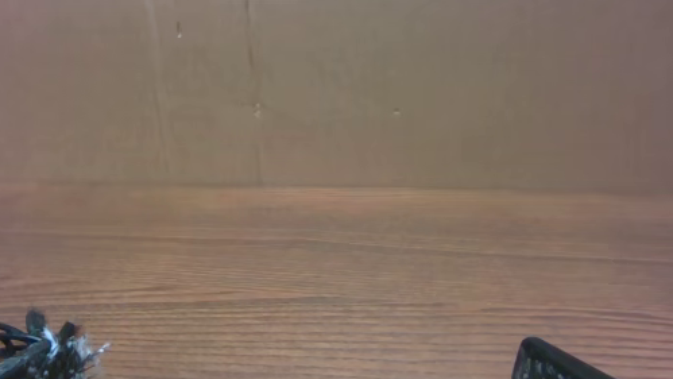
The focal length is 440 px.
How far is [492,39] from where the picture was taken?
1.826 ft

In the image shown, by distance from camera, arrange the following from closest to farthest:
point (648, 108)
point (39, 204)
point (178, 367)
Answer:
point (178, 367) < point (648, 108) < point (39, 204)

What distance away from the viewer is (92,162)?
2.188 ft

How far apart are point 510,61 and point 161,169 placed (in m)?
0.51

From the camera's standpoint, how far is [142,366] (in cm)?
33.0

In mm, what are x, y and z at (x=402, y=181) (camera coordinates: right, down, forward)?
(93, -11, 635)

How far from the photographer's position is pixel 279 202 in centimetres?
59.8

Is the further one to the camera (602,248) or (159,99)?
(159,99)

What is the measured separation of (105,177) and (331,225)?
15.48 inches

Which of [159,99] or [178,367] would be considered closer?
[178,367]

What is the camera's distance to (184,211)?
58.2cm

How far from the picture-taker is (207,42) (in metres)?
0.58

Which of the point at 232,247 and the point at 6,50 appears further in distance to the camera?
the point at 6,50

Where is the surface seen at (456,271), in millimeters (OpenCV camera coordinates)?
(119, 82, 445)

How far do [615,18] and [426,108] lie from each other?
23.3 centimetres

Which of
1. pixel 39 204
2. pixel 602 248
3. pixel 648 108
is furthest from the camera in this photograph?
pixel 39 204

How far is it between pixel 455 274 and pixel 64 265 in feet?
1.38

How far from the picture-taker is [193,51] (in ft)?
1.93

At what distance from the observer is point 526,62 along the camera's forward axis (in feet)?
1.85

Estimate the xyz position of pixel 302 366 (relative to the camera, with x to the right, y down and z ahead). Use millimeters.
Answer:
(-26, 136, 333)

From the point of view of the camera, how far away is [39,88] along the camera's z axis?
2.061ft

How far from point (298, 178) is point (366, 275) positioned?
24.5 centimetres

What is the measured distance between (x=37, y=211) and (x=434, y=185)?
0.57 metres
